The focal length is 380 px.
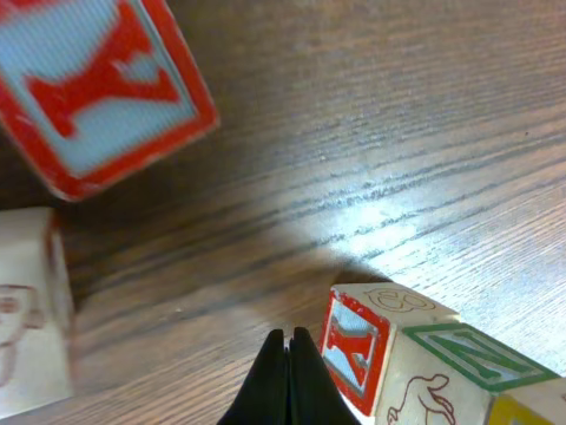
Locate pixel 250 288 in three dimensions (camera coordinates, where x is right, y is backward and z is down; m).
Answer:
(-0.010, -0.116, 0.023)

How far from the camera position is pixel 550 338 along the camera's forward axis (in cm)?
20.5

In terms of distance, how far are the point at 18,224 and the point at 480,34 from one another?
152mm

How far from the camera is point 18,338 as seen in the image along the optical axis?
64 millimetres

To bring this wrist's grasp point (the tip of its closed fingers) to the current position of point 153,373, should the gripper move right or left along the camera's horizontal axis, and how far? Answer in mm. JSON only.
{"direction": "left", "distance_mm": 38}

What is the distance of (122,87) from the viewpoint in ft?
0.206

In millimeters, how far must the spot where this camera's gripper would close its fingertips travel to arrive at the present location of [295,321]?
31

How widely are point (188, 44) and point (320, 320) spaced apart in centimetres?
9.3

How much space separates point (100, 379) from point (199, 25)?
3.73 inches

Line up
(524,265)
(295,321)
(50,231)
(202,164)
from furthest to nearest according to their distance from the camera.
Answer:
(524,265)
(295,321)
(202,164)
(50,231)

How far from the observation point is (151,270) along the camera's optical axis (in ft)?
0.334

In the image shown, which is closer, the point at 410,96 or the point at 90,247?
the point at 90,247

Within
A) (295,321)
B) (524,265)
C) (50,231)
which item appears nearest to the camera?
(50,231)

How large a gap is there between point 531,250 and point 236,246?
14.9 cm

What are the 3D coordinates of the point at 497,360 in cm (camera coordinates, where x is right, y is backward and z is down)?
(5.1, -8.9, 3.5)

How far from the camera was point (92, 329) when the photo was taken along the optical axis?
98 millimetres

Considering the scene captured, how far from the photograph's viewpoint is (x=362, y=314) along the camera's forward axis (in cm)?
11.3

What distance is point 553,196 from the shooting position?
0.177 m

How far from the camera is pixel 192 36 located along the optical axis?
9.4cm

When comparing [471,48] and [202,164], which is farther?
[471,48]

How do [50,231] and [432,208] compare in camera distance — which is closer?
[50,231]

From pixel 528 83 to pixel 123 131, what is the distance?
160 mm

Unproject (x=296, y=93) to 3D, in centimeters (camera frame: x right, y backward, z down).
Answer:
(0.4, -10.9, -3.4)

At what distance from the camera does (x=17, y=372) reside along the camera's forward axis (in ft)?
0.215

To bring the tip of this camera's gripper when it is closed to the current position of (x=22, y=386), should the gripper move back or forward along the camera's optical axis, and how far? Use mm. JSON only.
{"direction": "back", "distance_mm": 29}

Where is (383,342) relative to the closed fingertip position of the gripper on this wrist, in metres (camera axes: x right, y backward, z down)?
(0.026, -0.009, 0.002)

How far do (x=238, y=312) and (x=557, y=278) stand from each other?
17.6 centimetres
